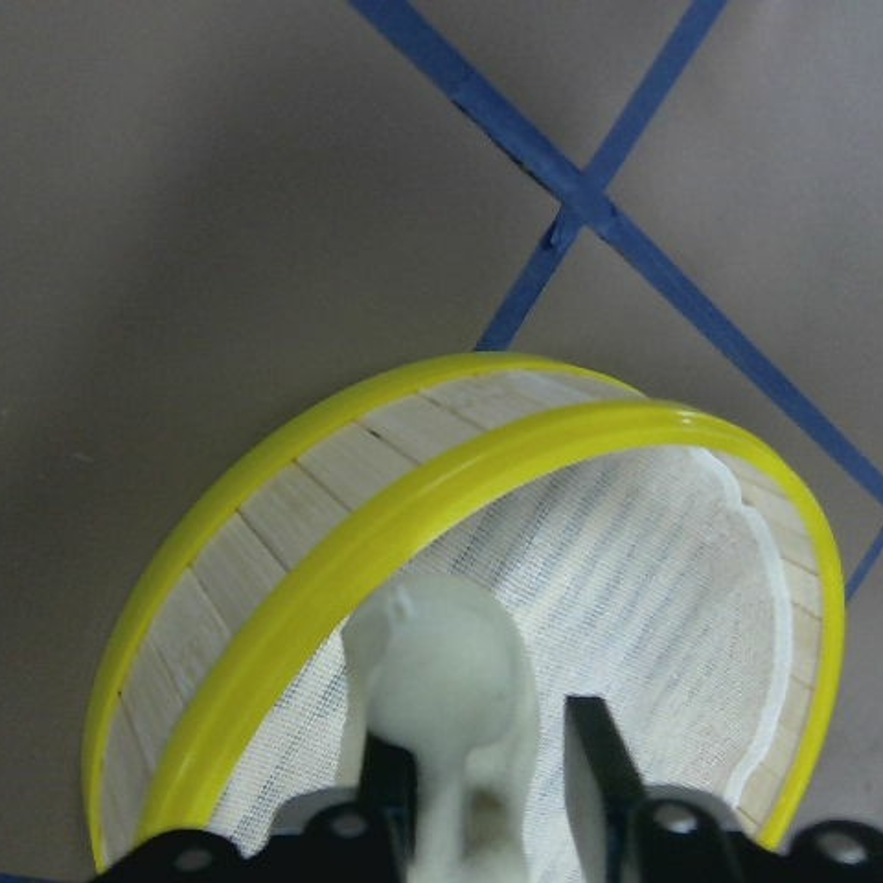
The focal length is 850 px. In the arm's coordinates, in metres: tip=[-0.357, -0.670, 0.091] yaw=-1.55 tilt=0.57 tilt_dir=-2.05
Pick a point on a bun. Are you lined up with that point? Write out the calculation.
Bun: pixel (436, 690)
Where the gripper would land: (488, 750)
Error right in the picture ~ -0.012 m
Error up in the picture ~ 0.018 m
Picture right, in the arm's axes = (cos(yaw), sin(yaw)) = (cos(-1.55), sin(-1.55)) = (0.021, -1.000)
Picture up, in the arm's axes = (-sin(yaw), cos(yaw)) = (1.000, 0.021)
Move = error right * picture right + error up * picture up = -0.012 * (0.021, -1.000) + 0.018 * (1.000, 0.021) = (0.018, 0.012) m
Goal = tip + move = (-0.357, -0.670) + (0.018, 0.012) = (-0.339, -0.658) m
Distance to move = sqrt(0.018**2 + 0.012**2) = 0.022 m
Lined up (within 0.02 m)? 0.022 >= 0.02, so no
